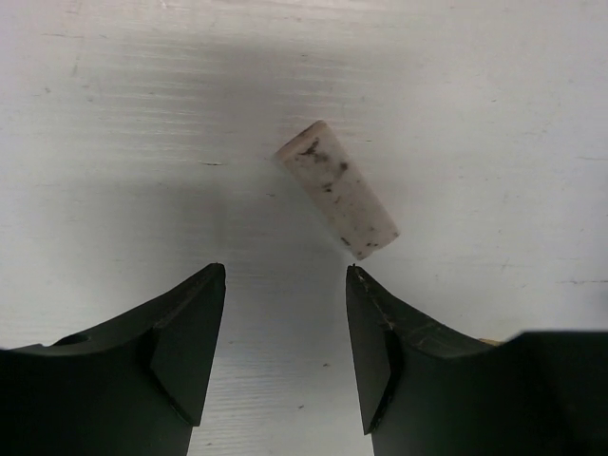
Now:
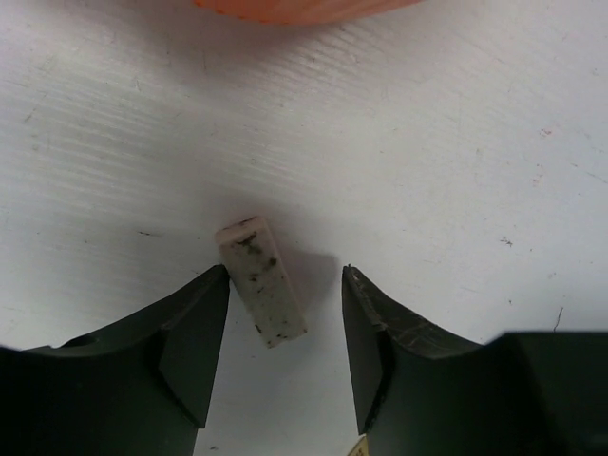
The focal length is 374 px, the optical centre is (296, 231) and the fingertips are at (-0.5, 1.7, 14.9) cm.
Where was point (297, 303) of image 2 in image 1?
[382, 206]
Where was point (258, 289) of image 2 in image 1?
[335, 199]
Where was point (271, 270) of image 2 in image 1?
[344, 176]
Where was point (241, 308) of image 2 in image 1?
[324, 222]
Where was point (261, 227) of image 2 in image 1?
[323, 131]
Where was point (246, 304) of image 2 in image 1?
[327, 217]
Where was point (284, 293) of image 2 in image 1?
[364, 198]
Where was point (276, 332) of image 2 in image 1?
[365, 242]
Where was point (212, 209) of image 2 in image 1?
[269, 125]
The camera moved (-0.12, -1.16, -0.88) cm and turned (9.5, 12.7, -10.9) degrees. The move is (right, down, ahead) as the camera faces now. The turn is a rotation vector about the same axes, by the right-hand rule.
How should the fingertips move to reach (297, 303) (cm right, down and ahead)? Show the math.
In image 1: (382, 206)
Lens distortion: small
With the camera's turn undone = (382, 206) rotated by (-9.5, -12.7, 10.9) degrees = (295, 277)
Disparity in y = 277 − 303 = -26 px
Pixels from centre = 277 − 231 = 46 px
Depth = (focal length × move down − pixels from centre × move ahead) ÷ disparity = (374 × (-1.16) − 46 × (-0.88)) ÷ (-26) = (-433.84 − (-40.48)) ÷ (-26) = -393.36 ÷ (-26) = 15.1 cm
Right of the camera = (x − centre x) × depth ÷ focal length = (297 − 296) × 15.1 ÷ 374 = 0.0 cm
Down from the camera = (y − centre y) × depth ÷ focal length = (303 − 231) × 15.1 ÷ 374 = 2.9 cm
Offset = (right, down, depth) − fingertips = (0.0, 2.9, 15.1) − (-0.5, 1.7, 14.9) = (0.5, 1.2, 0.2) cm
Between the fingers? yes
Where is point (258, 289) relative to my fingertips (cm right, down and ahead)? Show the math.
In image 1: (335, 199)
Lens distortion: small
With the camera's turn undone = (335, 199) rotated by (-9.5, -12.7, 10.9) degrees = (251, 261)
Disparity in y = 261 − 289 = -28 px
Pixels from centre = 261 − 231 = 30 px
Depth = (focal length × move down − pixels from centre × move ahead) ÷ disparity = (374 × (-1.16) − 30 × (-0.88)) ÷ (-28) = (-433.84 − (-26.4)) ÷ (-28) = -407.44 ÷ (-28) = 14.6 cm
Right of the camera = (x − centre x) × depth ÷ focal length = (258 − 296) × 14.6 ÷ 374 = -1.5 cm
Down from the camera = (y − centre y) × depth ÷ focal length = (289 − 231) × 14.6 ÷ 374 = 2.3 cm
Offset = (right, down, depth) − fingertips = (-1.5, 2.3, 14.6) − (-0.5, 1.7, 14.9) = (-1.0, 0.6, -0.3) cm
Between the fingers? yes
